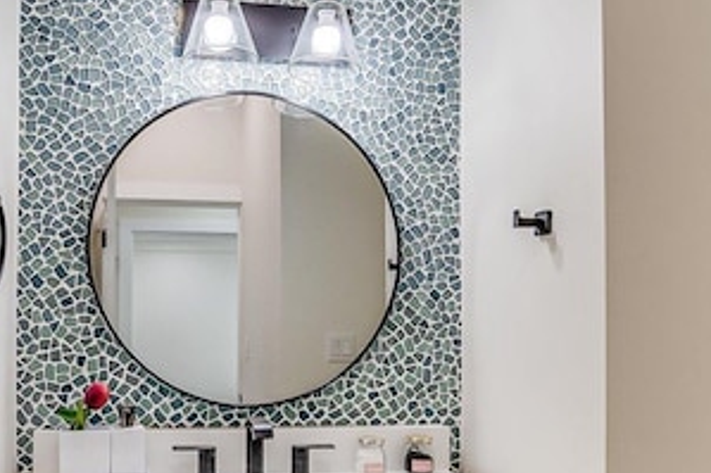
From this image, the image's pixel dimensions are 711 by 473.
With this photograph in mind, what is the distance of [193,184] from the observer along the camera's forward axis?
5.79ft

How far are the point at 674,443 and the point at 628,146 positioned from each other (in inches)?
21.2

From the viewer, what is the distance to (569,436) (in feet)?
4.47

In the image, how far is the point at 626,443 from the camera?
126 centimetres

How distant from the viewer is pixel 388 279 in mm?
1852

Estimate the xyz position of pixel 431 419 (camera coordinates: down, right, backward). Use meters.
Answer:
(0.49, 0.20, -1.82)

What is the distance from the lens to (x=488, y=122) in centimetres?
180

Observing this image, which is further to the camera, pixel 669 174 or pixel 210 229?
pixel 210 229

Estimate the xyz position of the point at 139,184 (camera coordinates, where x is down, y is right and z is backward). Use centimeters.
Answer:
(-13, -55, -173)

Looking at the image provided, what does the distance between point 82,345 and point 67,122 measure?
561 millimetres

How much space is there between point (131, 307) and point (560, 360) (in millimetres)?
999

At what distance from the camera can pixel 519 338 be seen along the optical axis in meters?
1.59

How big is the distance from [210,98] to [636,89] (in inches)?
38.5

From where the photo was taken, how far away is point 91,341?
164 cm

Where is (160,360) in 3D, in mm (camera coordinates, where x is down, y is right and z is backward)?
(311, -494, -1666)

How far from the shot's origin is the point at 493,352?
5.61ft

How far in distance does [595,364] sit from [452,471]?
0.67 m

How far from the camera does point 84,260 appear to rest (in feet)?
5.48

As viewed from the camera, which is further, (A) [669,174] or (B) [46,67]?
(B) [46,67]

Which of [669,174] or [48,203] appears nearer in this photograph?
[669,174]

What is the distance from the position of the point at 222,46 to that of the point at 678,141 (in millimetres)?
1037
